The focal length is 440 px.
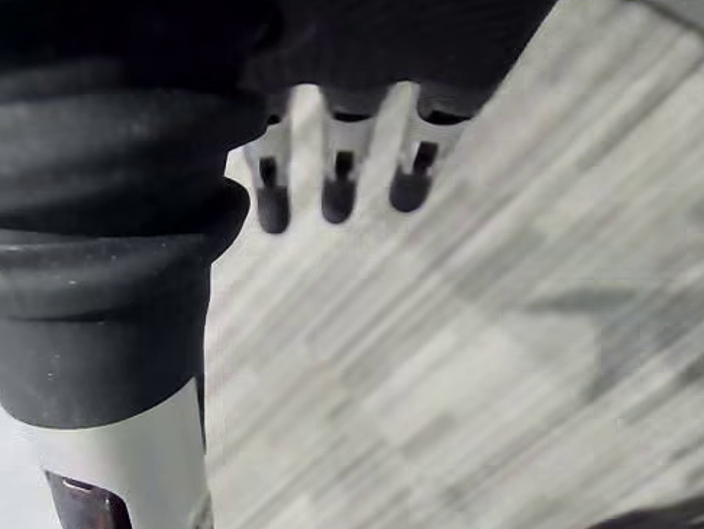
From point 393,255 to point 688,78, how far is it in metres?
0.36

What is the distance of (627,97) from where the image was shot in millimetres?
518

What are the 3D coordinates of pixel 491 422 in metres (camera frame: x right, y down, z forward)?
(0.157, 0.180, 0.515)

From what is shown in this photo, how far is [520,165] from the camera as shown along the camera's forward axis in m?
0.55

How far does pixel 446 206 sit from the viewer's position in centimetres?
57.2

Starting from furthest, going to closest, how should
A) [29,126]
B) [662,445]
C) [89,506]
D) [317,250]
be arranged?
[317,250], [662,445], [89,506], [29,126]

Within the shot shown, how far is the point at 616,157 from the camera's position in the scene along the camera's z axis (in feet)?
1.69

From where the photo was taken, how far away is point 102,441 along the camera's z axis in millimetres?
62

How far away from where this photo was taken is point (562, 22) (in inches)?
21.83

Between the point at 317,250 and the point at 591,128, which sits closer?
the point at 591,128

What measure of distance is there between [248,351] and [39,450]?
60.7 centimetres

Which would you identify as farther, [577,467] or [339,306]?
[339,306]

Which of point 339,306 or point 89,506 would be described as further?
point 339,306

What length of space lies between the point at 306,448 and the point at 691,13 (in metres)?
0.65

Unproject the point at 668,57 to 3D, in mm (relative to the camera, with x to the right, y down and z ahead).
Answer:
(334, -220, 508)

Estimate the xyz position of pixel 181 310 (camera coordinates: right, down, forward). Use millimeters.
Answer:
(-25, 7, 62)

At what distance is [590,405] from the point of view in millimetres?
485

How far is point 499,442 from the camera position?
1.666 ft

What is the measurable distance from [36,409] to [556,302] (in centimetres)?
52.8

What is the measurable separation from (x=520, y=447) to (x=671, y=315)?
0.663 feet

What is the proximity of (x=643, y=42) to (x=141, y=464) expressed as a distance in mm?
630

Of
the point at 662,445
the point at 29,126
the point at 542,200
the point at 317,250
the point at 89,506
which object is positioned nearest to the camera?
the point at 29,126

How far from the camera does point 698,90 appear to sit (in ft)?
1.62
